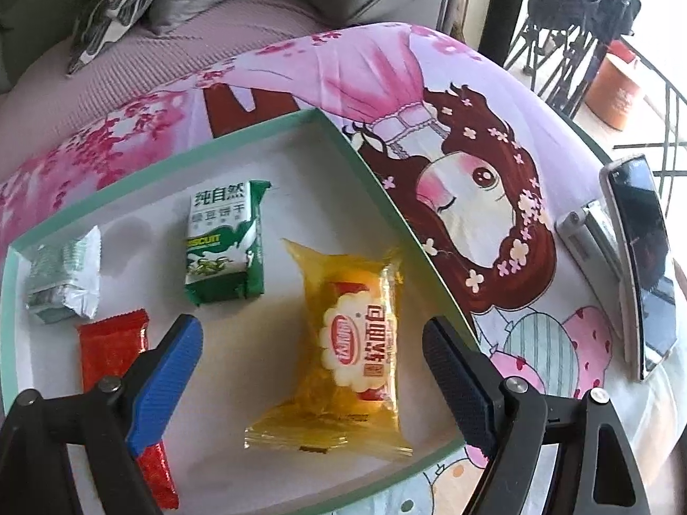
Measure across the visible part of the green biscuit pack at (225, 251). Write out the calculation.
Actual span ≈ 7.3 cm
Edges: (222, 301), (230, 184)
Span in pixels = √((230 − 222)² + (301 − 184)²) = 117 px
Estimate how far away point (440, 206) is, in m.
0.209
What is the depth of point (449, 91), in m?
0.274
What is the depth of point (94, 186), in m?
0.247
